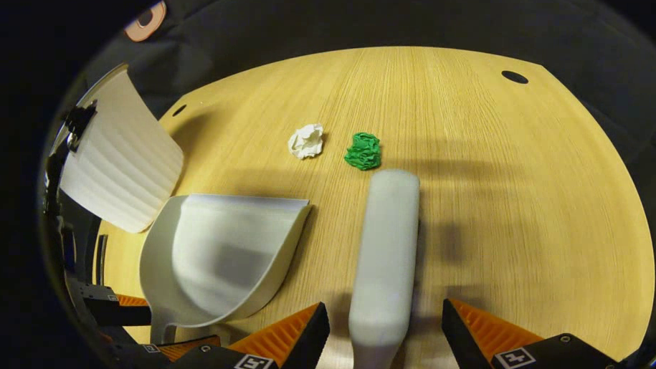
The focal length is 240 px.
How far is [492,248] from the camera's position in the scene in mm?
149

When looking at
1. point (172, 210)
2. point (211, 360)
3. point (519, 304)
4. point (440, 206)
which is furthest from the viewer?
point (172, 210)

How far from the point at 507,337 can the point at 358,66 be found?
1.543 feet

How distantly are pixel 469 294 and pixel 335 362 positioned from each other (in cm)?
12.3

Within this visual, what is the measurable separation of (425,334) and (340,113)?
0.30 metres

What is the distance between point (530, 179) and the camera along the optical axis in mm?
174

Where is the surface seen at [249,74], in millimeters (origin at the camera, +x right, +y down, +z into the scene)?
(-215, -332, 536)

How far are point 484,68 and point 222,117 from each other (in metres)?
0.49

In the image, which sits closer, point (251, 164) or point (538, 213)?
point (538, 213)

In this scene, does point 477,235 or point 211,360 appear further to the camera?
point 477,235

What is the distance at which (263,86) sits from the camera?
0.44 metres

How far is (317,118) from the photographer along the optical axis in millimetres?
311

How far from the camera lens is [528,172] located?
0.18 metres

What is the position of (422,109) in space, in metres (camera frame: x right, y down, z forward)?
(0.113, -0.112, 0.271)

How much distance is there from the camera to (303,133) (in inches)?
10.02

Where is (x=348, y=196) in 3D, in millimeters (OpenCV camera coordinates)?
(19, 12, 219)

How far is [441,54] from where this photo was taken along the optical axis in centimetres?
37.8

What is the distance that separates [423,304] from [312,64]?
517 mm

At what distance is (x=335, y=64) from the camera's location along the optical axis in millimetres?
427

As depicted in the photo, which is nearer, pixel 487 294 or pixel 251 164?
pixel 487 294

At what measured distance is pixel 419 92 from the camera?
0.976ft

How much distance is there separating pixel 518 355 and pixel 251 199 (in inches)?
10.33

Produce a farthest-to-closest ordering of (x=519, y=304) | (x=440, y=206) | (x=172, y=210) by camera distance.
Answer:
1. (x=172, y=210)
2. (x=440, y=206)
3. (x=519, y=304)
